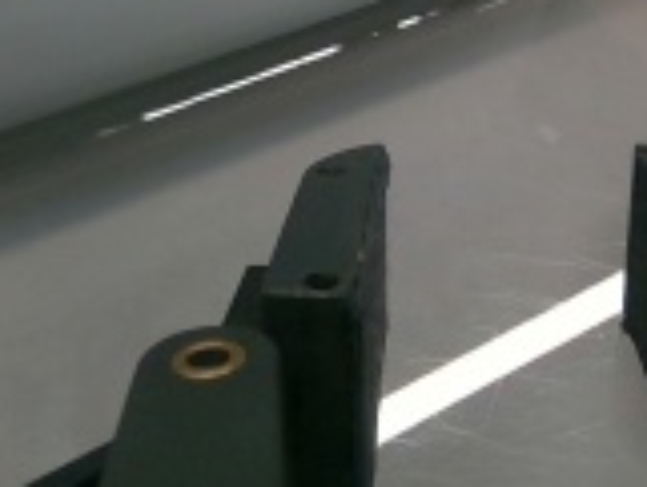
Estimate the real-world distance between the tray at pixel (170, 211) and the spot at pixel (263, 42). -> 4.3 cm
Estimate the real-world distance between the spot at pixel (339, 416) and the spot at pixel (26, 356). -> 9.0 cm
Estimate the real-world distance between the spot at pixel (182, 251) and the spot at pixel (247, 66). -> 4.5 cm
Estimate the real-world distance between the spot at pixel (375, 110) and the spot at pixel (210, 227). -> 4.4 cm
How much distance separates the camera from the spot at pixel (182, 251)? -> 16.2 cm
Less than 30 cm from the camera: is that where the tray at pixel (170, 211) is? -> Yes
